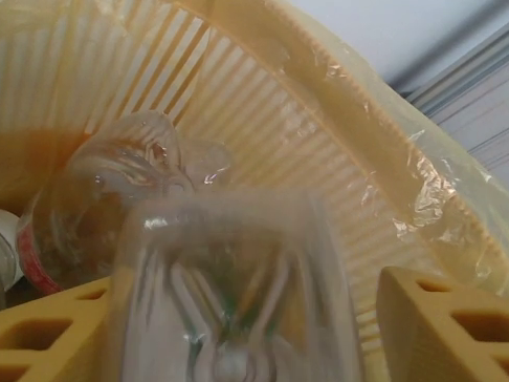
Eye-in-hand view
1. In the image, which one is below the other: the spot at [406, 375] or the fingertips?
the spot at [406, 375]
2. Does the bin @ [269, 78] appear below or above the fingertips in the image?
above
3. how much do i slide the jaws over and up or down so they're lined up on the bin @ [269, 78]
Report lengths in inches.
0.2 to the right / 1.0 up
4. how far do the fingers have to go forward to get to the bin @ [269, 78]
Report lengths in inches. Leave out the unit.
3.0
